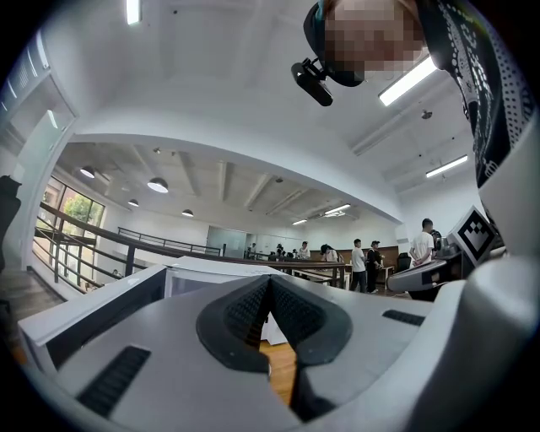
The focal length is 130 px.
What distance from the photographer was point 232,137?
53.82 inches

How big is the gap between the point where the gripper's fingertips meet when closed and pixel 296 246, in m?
5.095

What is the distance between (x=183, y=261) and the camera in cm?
37.8

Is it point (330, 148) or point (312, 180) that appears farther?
point (330, 148)

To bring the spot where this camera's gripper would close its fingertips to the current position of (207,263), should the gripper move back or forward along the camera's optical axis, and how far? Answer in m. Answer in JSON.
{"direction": "forward", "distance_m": 0.334}

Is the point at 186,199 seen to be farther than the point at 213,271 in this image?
Yes

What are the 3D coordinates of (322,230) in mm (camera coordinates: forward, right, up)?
(4999, 2180, -631)

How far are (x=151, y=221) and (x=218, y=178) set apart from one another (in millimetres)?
2943

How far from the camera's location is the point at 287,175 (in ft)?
5.439

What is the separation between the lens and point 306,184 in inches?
71.40

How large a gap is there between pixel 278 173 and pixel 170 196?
4.577m

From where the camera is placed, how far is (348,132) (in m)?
2.103

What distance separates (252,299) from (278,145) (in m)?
1.844

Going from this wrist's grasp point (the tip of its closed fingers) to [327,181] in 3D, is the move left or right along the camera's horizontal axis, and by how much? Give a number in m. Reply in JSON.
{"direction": "right", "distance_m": 0.874}

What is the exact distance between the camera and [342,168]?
2.093 meters

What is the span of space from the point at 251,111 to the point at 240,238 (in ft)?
13.414

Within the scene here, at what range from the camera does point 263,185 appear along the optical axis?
400.6 centimetres

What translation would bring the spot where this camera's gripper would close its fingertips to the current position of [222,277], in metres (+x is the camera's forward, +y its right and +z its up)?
(0.225, -0.145, -0.125)

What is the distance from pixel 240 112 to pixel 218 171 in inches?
98.71

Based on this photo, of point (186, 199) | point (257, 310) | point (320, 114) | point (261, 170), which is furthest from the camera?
point (186, 199)

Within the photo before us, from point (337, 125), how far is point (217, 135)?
7.352 feet

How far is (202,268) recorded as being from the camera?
350 mm

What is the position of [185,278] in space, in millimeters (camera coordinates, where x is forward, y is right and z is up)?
(296, -235, -177)

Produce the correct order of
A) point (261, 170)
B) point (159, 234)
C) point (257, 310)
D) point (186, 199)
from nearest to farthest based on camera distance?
1. point (257, 310)
2. point (261, 170)
3. point (159, 234)
4. point (186, 199)

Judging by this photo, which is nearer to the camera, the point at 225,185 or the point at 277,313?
the point at 277,313

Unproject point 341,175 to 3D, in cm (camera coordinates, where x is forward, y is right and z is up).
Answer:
(202.2, 126.1, 71.3)

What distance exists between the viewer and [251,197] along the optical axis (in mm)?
4802
